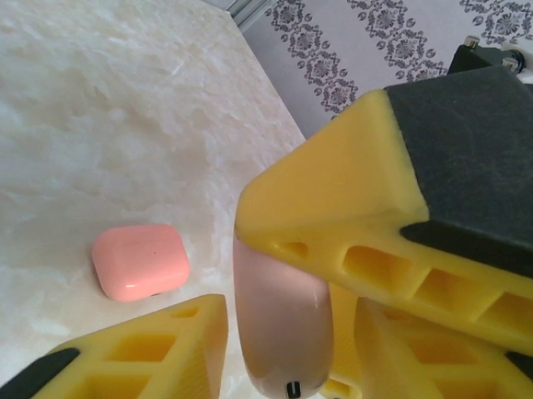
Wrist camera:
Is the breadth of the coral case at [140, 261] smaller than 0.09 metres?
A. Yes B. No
A
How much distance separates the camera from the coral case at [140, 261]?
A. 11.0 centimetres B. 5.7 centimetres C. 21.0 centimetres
C
